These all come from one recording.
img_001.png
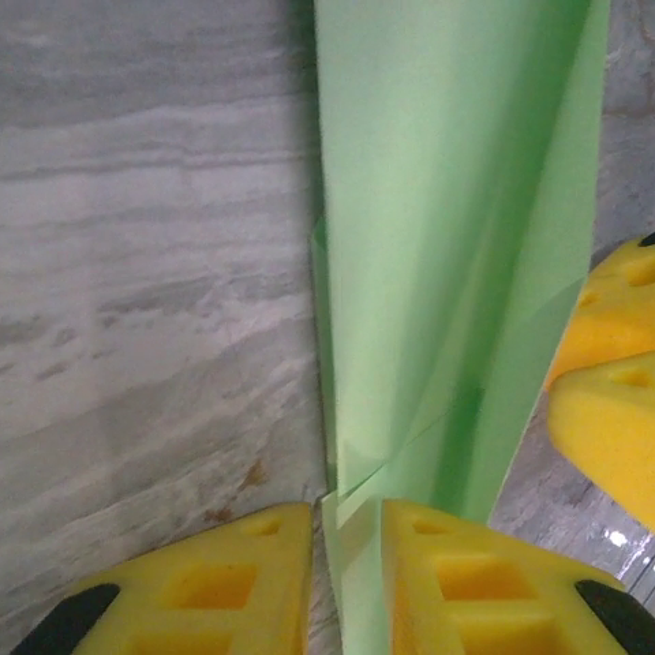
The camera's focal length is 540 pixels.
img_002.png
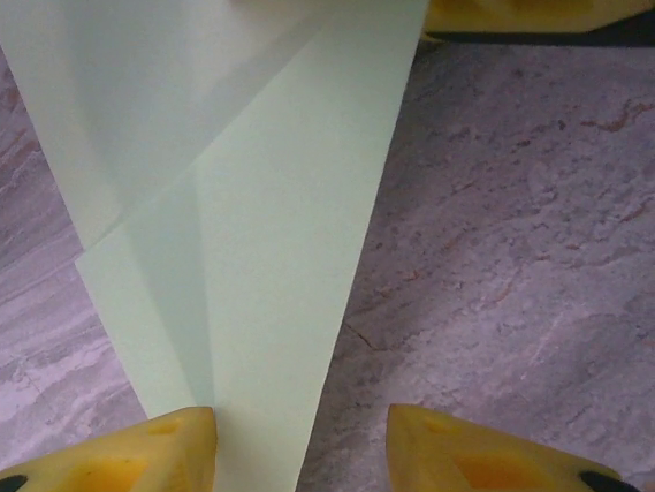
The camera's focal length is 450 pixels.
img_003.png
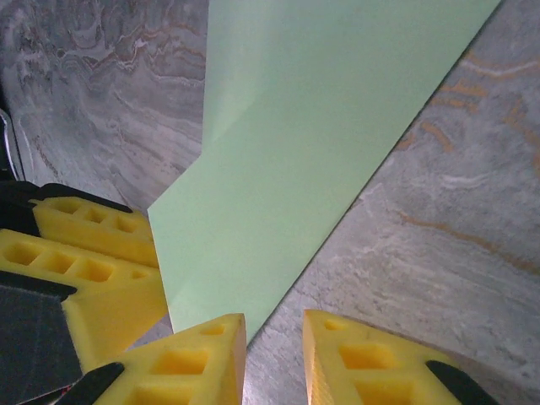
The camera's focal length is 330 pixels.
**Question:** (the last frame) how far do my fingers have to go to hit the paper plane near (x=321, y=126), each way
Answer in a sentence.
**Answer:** Move 13 mm to the right, 52 mm up and 21 mm forward.

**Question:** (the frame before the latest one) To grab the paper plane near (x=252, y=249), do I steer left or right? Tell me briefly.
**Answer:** Left, no doubt.

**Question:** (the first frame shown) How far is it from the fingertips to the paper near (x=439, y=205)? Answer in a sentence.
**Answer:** I estimate 58 mm.

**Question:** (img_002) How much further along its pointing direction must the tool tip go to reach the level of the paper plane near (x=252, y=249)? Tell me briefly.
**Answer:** About 21 mm, forward only.

